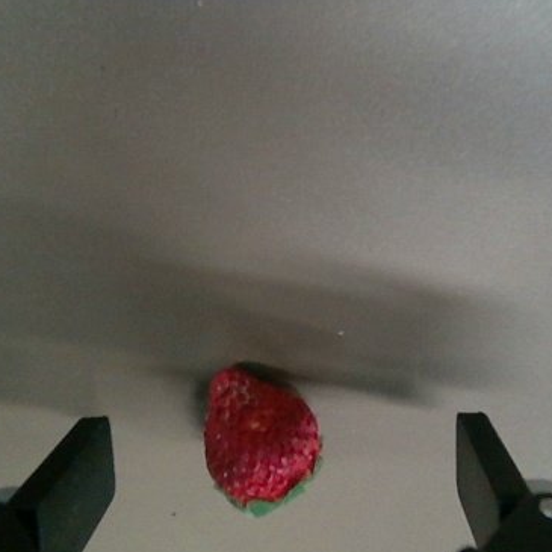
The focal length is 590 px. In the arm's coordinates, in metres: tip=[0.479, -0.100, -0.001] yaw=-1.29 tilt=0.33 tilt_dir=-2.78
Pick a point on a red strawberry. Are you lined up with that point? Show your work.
Red strawberry: pixel (262, 437)
Spot straight below the gripper: (285, 427)
Gap right in the picture ≈ -0.005 m
Gap up in the picture ≈ 0.008 m
Picture right, in the arm's axes = (cos(yaw), sin(yaw)) = (cos(-1.29), sin(-1.29)) = (0.277, -0.961)
Picture up, in the arm's axes = (-sin(yaw), cos(yaw)) = (0.961, 0.277)
Move = gap right × picture right + gap up × picture up = -0.005 × (0.277, -0.961) + 0.008 × (0.961, 0.277) = (0.006, 0.007) m
Target = tip + move = (0.479, -0.100) + (0.006, 0.007) = (0.485, -0.093) m
Distance to move = √(0.006² + 0.007²) = 0.009 m
Lined up (within 0.02 m)? 0.009 < 0.02, so yes
